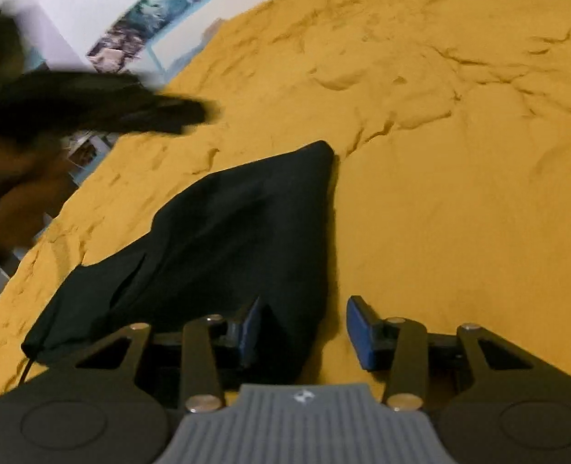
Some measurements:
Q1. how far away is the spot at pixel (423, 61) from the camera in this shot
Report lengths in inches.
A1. 12.7 inches

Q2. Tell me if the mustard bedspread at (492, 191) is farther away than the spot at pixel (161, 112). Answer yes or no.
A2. No

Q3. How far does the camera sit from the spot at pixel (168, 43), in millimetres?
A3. 1753 millimetres

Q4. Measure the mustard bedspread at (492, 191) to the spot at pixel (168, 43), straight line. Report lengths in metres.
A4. 2.122 metres

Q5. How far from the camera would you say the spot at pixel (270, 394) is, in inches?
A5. 2.4 inches

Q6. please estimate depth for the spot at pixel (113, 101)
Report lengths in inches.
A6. 6.8 inches

